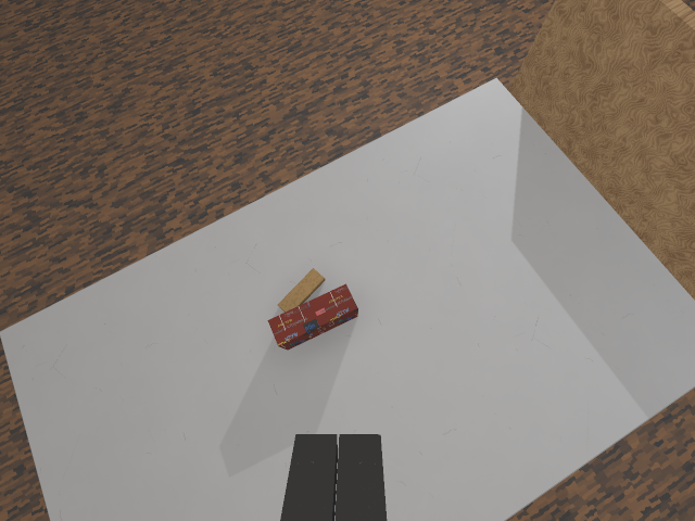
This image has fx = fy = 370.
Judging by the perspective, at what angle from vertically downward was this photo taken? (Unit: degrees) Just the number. 18
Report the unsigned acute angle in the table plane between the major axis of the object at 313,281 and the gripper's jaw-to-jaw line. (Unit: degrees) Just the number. 48
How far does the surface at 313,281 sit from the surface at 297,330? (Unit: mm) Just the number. 87
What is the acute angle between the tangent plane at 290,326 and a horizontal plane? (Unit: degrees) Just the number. 0
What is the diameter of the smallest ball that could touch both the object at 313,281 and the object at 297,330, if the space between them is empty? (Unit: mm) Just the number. 5
